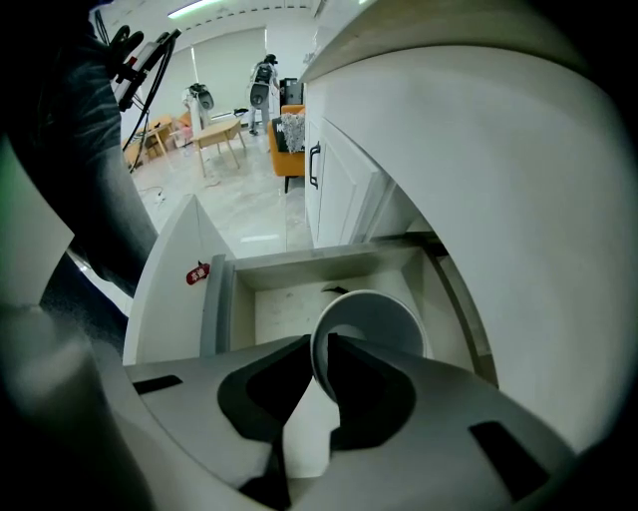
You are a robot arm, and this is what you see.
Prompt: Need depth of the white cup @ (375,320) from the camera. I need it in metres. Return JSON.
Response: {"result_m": 0.117}

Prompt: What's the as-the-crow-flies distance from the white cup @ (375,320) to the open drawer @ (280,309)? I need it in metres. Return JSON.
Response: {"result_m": 0.113}

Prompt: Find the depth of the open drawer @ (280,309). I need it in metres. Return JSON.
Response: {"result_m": 0.177}

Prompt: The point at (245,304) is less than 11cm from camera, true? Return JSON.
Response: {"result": false}

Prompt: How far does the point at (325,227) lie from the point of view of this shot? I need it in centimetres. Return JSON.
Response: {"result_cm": 38.8}

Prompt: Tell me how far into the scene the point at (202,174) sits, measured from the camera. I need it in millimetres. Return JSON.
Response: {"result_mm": 1346}

